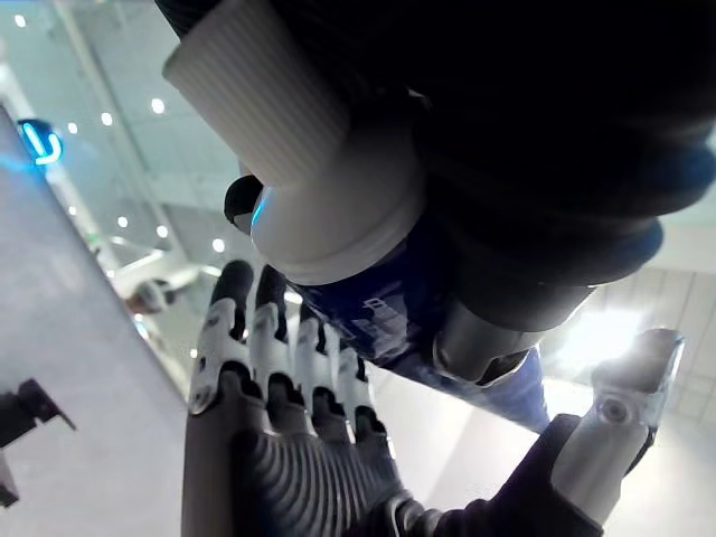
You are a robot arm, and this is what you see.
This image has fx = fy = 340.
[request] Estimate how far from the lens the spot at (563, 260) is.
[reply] ~6.5 cm
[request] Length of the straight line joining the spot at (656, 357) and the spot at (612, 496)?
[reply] ~4.1 cm
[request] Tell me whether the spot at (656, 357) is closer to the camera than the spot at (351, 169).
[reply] no
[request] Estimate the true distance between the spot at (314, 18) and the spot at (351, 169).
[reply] ~2.6 cm
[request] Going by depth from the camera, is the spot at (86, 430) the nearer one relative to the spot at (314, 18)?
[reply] no
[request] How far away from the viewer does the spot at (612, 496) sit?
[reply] ~9.0 cm
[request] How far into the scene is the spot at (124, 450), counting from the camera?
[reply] ~56.1 cm
